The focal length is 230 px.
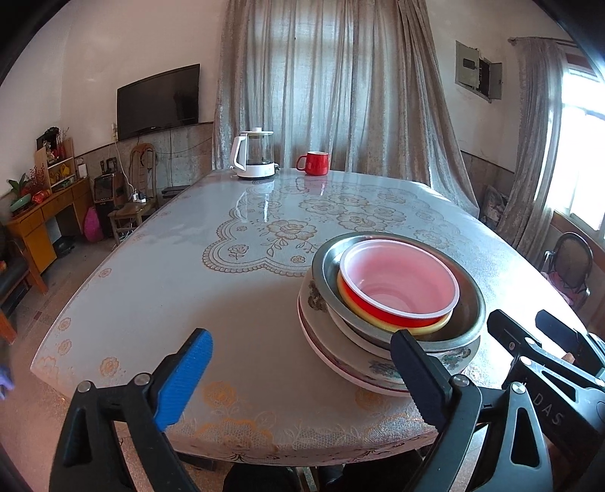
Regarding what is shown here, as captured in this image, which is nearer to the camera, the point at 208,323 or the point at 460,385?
the point at 460,385

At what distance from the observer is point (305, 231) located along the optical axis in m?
0.425

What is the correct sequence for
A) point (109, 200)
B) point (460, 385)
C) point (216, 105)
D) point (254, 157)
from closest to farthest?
point (460, 385) → point (254, 157) → point (216, 105) → point (109, 200)

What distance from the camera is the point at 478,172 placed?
1.978 metres

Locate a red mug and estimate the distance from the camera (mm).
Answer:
(314, 164), 805 mm

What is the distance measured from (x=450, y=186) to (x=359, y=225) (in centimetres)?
183.4

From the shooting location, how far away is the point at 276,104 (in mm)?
1594

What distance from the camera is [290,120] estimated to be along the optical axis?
1.669 meters

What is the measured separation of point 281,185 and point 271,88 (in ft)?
4.823

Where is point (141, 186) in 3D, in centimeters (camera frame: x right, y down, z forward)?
(-160.7, -79.8, 185.7)

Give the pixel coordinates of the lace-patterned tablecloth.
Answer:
[235, 288]

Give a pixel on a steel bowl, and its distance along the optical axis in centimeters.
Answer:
[469,322], 15.9 centimeters

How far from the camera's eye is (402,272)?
0.784 ft

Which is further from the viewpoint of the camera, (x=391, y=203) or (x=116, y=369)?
(x=391, y=203)

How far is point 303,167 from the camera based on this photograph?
86.8 centimetres

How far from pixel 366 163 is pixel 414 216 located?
154.3 cm

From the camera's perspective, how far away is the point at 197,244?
1.203ft

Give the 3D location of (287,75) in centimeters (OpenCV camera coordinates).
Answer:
(-10.4, -154.8, 144.1)

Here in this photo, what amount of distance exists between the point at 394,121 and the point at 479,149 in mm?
1294

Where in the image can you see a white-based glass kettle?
[255, 159]

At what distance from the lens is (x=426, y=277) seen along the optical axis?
220 millimetres
